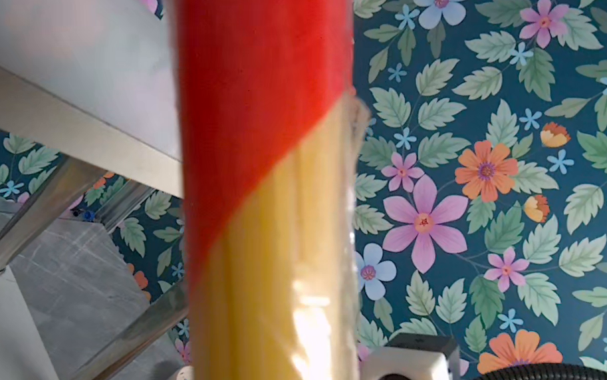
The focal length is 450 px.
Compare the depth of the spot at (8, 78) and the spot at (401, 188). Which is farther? the spot at (401, 188)
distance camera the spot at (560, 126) 0.699 m
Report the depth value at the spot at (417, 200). 0.735 m
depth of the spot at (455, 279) 0.704 m
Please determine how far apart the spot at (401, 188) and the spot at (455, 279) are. 0.160 m
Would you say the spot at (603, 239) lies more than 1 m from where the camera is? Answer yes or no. no
